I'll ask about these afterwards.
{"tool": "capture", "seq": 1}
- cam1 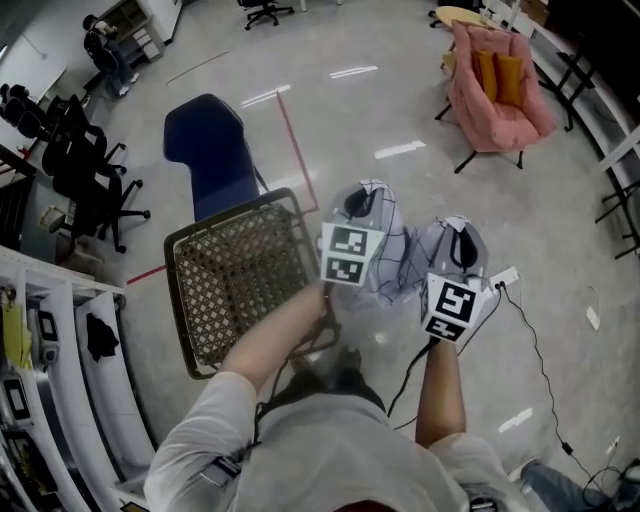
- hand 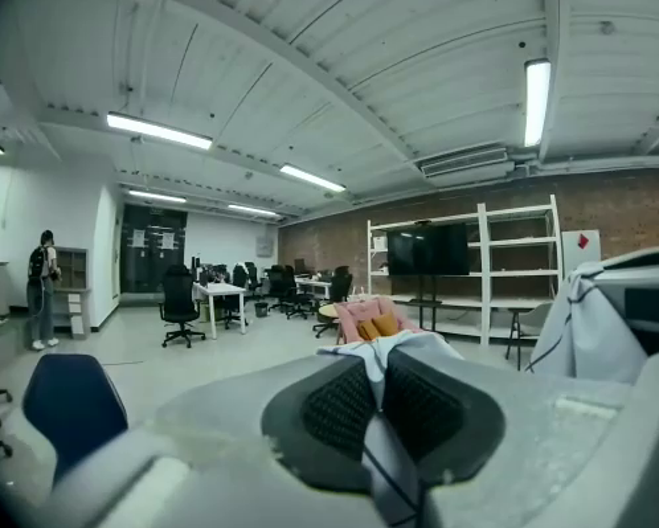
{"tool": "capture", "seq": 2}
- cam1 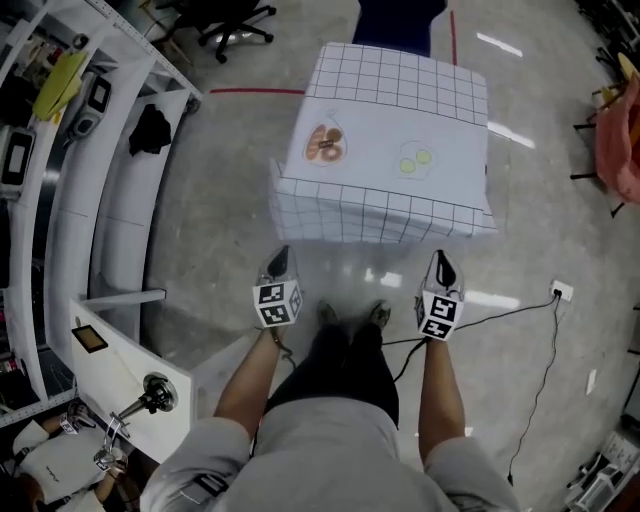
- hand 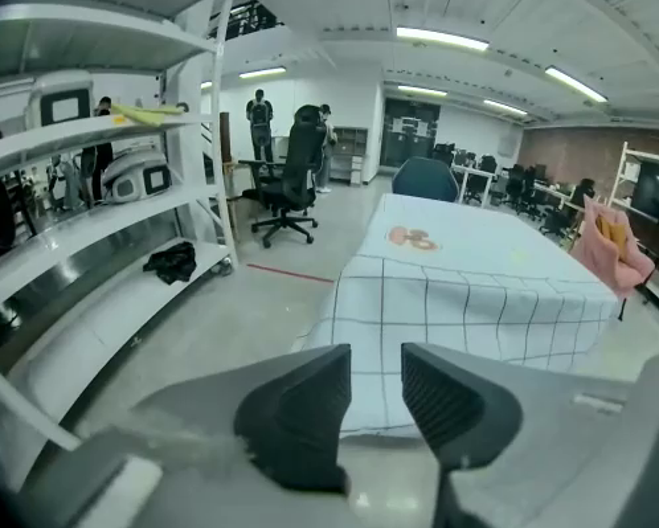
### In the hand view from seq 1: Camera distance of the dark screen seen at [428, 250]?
Its depth is about 8.3 feet.

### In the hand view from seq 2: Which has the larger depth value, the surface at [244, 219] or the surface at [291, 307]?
The surface at [244, 219] sits farther back.

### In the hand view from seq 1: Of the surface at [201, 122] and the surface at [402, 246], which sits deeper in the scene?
Probably the surface at [402, 246].

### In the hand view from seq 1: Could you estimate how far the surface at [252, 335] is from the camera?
Looks like 10.7 feet.

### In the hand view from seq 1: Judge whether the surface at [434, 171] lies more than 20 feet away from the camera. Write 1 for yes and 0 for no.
0

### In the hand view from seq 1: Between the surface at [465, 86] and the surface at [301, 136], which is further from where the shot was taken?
The surface at [301, 136], by depth.

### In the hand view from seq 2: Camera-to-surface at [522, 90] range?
The surface at [522, 90] sits about 6.6 feet away.

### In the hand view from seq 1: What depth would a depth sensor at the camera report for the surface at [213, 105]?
Estimated at 5.6 feet.

